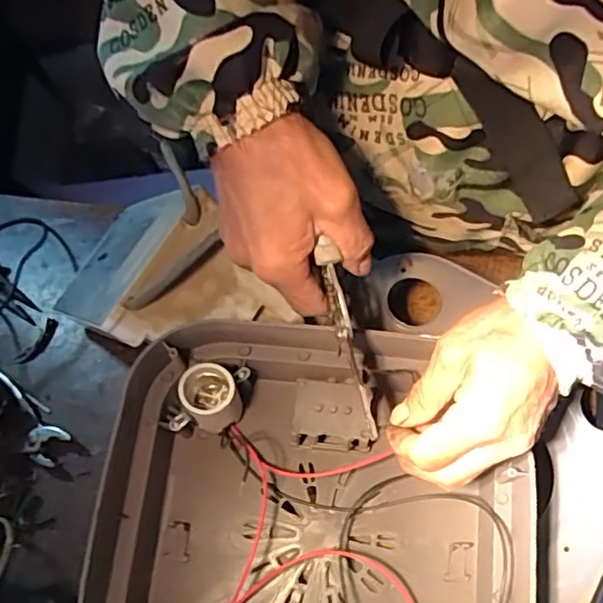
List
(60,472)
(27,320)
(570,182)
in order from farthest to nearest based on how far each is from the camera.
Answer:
(27,320) > (60,472) > (570,182)

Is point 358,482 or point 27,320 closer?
point 358,482

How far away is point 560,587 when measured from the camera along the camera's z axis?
0.37 metres

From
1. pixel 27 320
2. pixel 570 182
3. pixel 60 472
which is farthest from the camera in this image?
pixel 27 320

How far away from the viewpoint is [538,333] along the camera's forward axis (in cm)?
31.4

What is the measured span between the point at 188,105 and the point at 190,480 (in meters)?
0.24

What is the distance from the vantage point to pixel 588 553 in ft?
1.24

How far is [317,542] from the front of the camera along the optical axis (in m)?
0.39

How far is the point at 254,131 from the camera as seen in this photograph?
336mm

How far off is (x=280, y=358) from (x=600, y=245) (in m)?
0.22

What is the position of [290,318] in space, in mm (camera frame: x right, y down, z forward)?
(-5, 19, 473)

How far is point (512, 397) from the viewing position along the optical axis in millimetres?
310

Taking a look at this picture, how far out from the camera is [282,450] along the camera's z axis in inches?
16.56

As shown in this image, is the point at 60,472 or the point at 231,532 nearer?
the point at 231,532

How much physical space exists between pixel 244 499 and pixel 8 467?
0.25 metres

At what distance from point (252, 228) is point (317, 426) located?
13.9cm

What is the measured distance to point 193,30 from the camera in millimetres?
333

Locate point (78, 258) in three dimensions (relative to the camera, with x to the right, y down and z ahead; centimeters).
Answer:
(-20.8, -3.0, 63.4)

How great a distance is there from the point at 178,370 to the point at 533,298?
0.784ft

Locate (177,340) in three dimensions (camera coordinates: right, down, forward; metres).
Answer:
(-0.078, 0.031, 0.414)

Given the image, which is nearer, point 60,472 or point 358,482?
point 358,482

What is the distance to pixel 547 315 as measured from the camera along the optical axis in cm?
31.4

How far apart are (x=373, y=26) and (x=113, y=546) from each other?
35.1 centimetres
